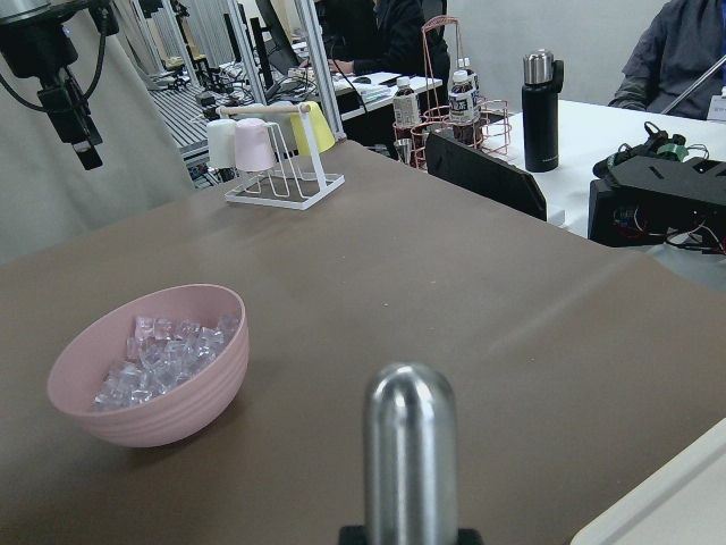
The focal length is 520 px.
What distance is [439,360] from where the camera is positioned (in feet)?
1.821

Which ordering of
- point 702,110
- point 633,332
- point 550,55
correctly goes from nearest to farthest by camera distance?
1. point 633,332
2. point 550,55
3. point 702,110

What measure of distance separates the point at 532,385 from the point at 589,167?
0.758 metres

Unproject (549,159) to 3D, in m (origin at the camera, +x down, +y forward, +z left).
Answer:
(-0.239, 1.128, -0.398)

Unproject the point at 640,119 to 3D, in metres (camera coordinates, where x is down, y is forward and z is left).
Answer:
(-0.366, 1.270, -0.669)

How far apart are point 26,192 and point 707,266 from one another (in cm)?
164.6

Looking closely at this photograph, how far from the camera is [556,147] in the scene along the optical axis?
1126 mm

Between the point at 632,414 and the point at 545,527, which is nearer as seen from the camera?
the point at 545,527

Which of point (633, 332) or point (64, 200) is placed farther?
point (64, 200)

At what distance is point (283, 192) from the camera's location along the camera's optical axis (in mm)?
1064

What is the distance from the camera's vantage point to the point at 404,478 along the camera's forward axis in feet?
0.336

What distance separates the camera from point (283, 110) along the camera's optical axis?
967 millimetres

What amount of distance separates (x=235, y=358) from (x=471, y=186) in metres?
0.605

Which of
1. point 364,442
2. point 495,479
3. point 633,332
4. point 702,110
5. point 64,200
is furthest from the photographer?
point 64,200

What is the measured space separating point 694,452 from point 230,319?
442 millimetres

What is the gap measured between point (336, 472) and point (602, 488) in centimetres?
21.6

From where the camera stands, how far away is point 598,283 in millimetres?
608

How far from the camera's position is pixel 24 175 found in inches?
58.06

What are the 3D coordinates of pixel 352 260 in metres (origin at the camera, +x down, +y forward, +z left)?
(-0.015, 0.775, 0.018)

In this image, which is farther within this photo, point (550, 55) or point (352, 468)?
point (550, 55)

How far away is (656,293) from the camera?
0.571 m

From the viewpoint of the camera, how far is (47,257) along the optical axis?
3.444ft

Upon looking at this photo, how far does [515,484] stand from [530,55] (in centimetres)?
89.9
